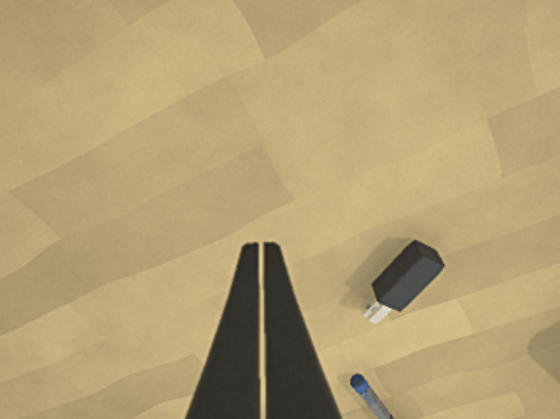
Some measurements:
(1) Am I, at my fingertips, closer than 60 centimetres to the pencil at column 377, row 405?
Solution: yes
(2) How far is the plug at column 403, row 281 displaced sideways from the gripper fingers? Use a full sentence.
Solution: The left/right displacement of the plug at column 403, row 281 relative to the tool tip is 7.4 centimetres to the right.
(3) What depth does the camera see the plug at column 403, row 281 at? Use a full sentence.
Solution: The range from the camera to the plug at column 403, row 281 is 22.3 centimetres.
